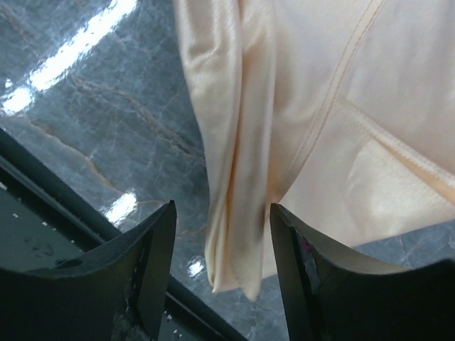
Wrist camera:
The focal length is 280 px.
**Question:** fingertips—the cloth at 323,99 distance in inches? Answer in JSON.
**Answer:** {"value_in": 3.4}

